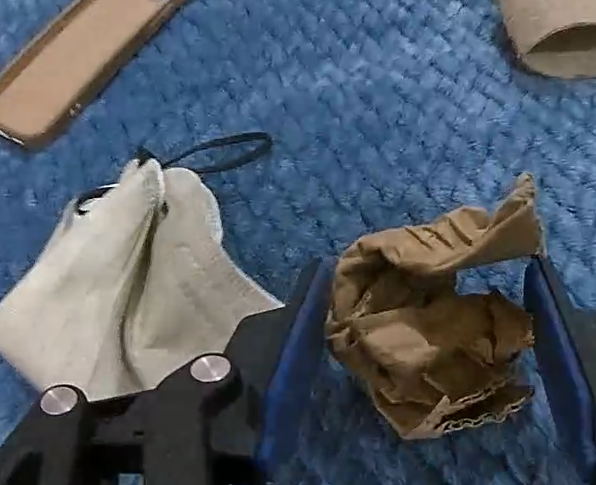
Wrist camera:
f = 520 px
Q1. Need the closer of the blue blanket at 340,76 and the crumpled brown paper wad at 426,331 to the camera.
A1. the crumpled brown paper wad

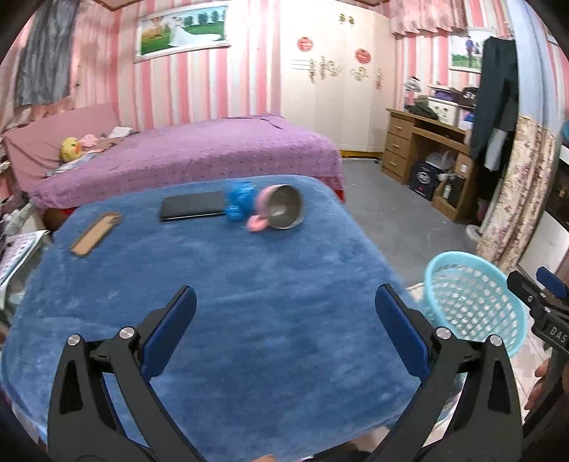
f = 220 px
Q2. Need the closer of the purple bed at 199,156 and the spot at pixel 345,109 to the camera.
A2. the purple bed at 199,156

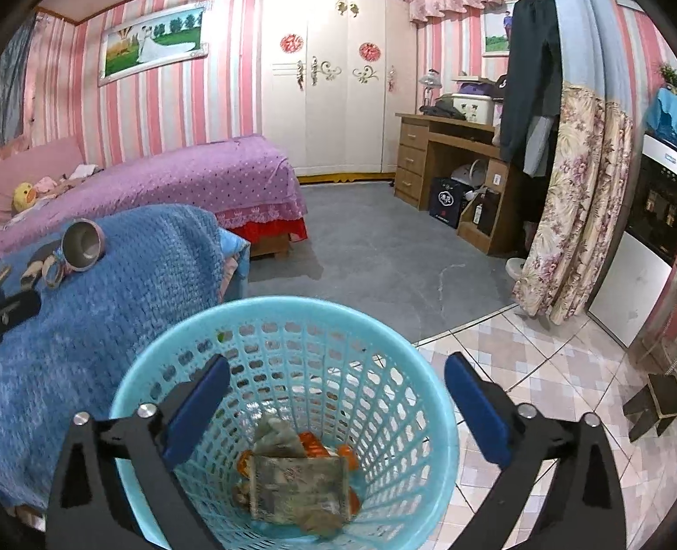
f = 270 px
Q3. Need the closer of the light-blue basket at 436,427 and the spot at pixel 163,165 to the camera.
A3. the light-blue basket at 436,427

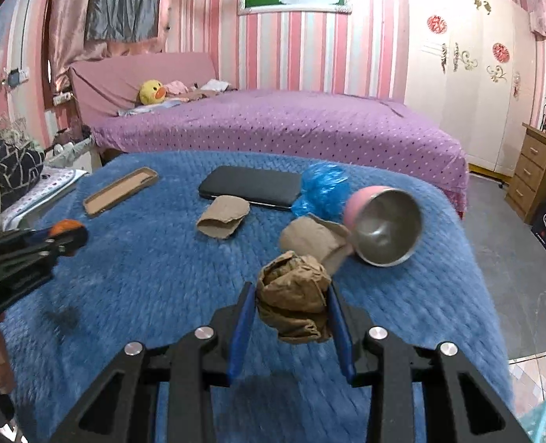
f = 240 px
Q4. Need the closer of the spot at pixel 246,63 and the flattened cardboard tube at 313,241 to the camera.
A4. the flattened cardboard tube at 313,241

